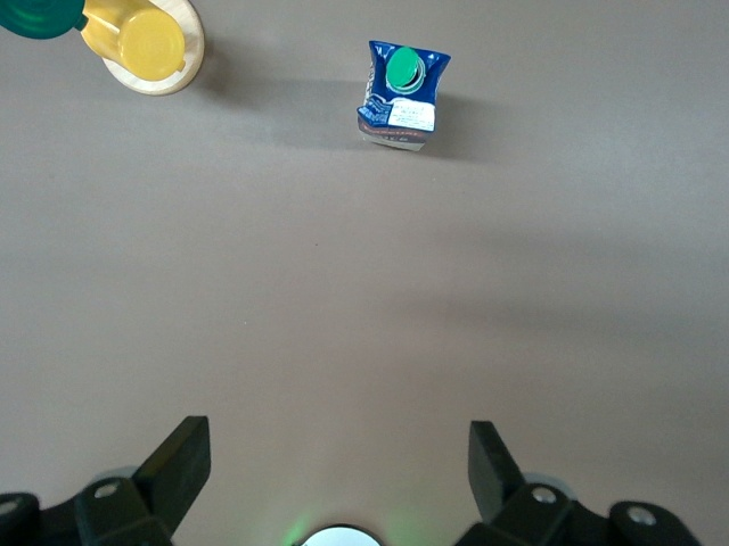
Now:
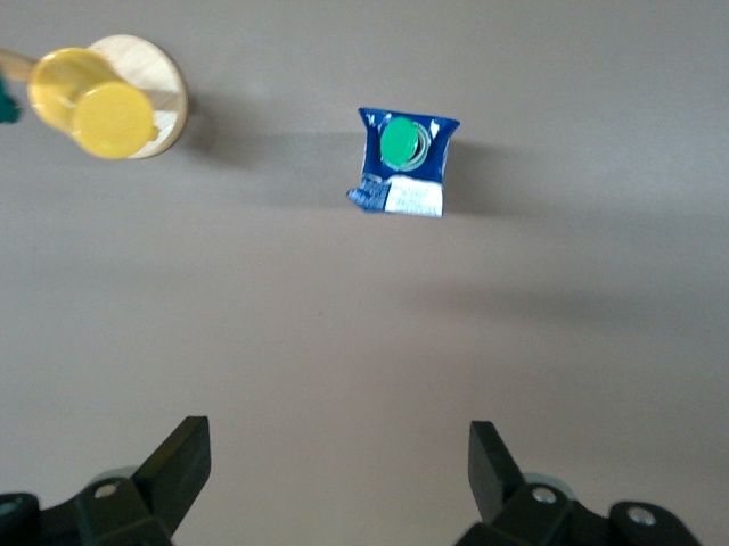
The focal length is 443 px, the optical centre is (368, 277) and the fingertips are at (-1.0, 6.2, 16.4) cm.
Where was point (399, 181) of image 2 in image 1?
[400, 102]
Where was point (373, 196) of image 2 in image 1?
[378, 113]
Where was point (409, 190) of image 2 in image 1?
[408, 109]
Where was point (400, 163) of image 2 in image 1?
[401, 86]
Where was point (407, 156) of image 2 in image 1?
[407, 79]
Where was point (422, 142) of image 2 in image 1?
[420, 70]
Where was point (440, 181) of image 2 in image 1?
[433, 103]
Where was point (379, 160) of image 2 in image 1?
[384, 86]
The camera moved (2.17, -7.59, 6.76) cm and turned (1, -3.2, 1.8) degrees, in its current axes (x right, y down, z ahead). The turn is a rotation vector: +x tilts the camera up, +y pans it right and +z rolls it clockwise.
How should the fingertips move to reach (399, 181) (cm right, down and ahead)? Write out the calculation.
In image 1: (400, 102)
Lens distortion: small
With the camera's turn undone = (400, 102) rotated by (-1, 3.2, -1.8) degrees = (419, 109)
Shift in y = 109 - 181 = -72 px
Pixels from centre = 109 - 277 = -168 px
Depth = (focal length * move down - pixels from centre * move ahead) / shift = (443 * (-7.59) - (-168) * 6.76) / (-72) = (-3362.37 - (-1135.68)) / (-72) = -2226.69 / (-72) = 30.9 cm
Right of the camera = (x - centre x) * depth / focal length = (399 - 368) * 30.9 / 443 = 2.2 cm
Down from the camera = (y - centre y) * depth / focal length = (181 - 277) * 30.9 / 443 = -6.7 cm
From the fingertips = (right, down, depth) - fingertips = (2.2, -6.7, 30.9) - (-1.0, 6.2, 16.4) = (3.2, -12.9, 14.5) cm
Between the fingers? no
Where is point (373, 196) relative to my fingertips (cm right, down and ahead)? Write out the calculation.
In image 1: (378, 113)
Lens distortion: small
With the camera's turn undone = (378, 113) rotated by (-1, 3.2, -1.8) degrees = (398, 121)
Shift in y = 121 - 196 = -75 px
Pixels from centre = 121 - 277 = -156 px
Depth = (focal length * move down - pixels from centre * move ahead) / shift = (443 * (-7.59) - (-156) * 6.76) / (-75) = (-3362.37 - (-1054.56)) / (-75) = -2307.81 / (-75) = 30.8 cm
Right of the camera = (x - centre x) * depth / focal length = (373 - 368) * 30.8 / 443 = 0.3 cm
Down from the camera = (y - centre y) * depth / focal length = (196 - 277) * 30.8 / 443 = -5.6 cm
From the fingertips = (right, down, depth) - fingertips = (0.3, -5.6, 30.8) - (-1.0, 6.2, 16.4) = (1.3, -11.8, 14.4) cm
Between the fingers? no
